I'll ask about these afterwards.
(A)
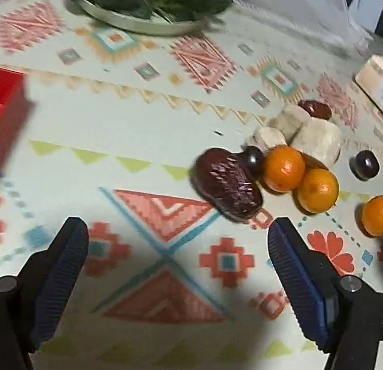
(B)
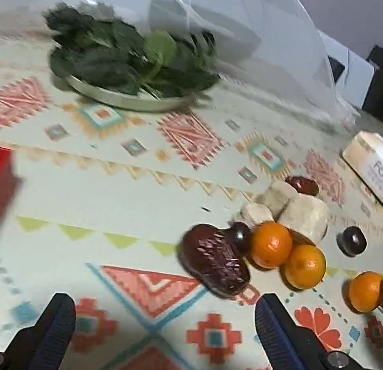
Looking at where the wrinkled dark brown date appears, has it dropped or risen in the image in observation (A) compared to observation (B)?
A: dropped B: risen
B
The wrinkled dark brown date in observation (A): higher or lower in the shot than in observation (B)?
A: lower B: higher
B
